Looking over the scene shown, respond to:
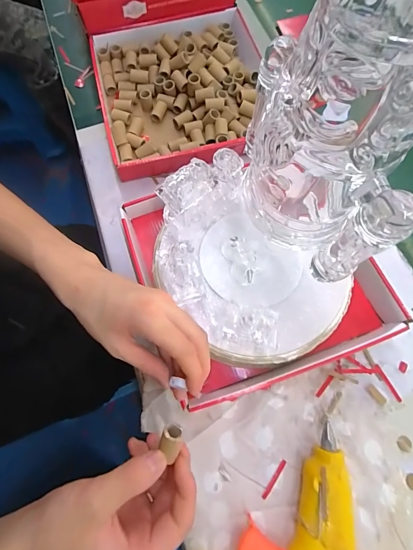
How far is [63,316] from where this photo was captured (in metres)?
0.44

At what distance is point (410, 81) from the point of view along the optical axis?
0.375 feet

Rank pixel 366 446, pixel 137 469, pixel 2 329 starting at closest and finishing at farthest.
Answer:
pixel 137 469, pixel 366 446, pixel 2 329

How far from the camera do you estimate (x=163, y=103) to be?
1.363 ft

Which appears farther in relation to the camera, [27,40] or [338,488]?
[27,40]

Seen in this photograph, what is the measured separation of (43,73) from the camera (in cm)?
67.8

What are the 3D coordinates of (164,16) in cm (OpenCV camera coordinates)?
(-6.5, -38.8, 41.8)

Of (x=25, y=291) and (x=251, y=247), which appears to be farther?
(x=25, y=291)

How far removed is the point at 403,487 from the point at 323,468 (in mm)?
95

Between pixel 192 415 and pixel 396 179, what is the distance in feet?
1.75

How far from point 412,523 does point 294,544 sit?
118 millimetres

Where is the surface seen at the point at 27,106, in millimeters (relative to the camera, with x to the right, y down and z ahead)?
(-637, -599, 974)

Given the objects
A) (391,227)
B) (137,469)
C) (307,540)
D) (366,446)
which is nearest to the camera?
(391,227)

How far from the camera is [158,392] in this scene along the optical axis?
0.35 m

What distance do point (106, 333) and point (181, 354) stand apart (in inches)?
2.75

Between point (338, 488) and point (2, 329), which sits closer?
point (338, 488)

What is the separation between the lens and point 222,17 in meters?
0.44

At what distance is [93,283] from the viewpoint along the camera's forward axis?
0.28 m

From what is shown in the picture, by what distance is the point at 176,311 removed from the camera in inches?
10.66

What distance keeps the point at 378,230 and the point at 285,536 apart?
0.32 metres

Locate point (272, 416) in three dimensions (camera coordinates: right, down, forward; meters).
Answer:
(0.063, 0.141, 0.349)

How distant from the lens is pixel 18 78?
72.4cm

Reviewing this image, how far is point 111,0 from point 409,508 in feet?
2.23
